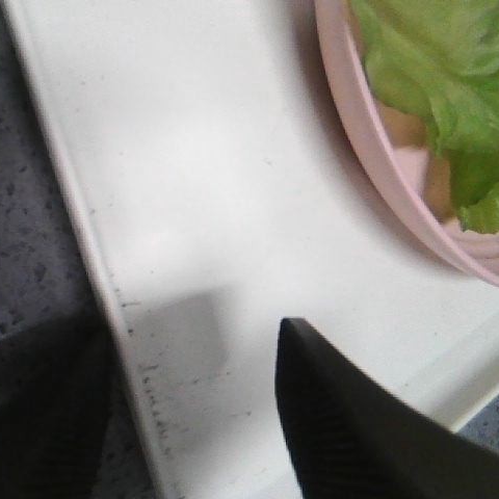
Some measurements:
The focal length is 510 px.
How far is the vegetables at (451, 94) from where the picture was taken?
approximately 16.5 centimeters
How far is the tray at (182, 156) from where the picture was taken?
approximately 14.3 centimeters
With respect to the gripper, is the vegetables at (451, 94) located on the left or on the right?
right
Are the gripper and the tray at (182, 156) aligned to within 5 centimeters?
yes
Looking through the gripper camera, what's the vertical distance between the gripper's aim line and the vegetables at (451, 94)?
up: 5.1 centimeters
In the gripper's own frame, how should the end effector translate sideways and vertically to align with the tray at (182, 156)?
left: 0.1 centimeters, up: 3.8 centimeters
